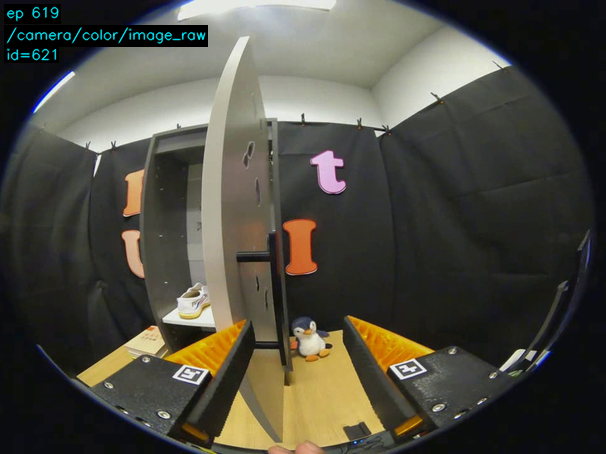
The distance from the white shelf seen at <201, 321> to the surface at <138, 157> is one hundred fourteen centimetres.
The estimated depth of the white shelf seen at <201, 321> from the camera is forty-four centimetres.
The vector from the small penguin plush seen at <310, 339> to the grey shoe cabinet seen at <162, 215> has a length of seventy-four centimetres.
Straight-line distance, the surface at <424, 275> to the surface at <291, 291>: sixty-six centimetres.
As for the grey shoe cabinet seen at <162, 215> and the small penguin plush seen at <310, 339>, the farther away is the small penguin plush.
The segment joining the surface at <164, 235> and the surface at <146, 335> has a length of fifty-one centimetres.
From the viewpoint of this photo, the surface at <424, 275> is eighty-five centimetres away.
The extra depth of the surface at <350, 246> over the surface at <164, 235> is forty-nine centimetres.
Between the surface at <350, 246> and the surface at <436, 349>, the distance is seventy-eight centimetres.
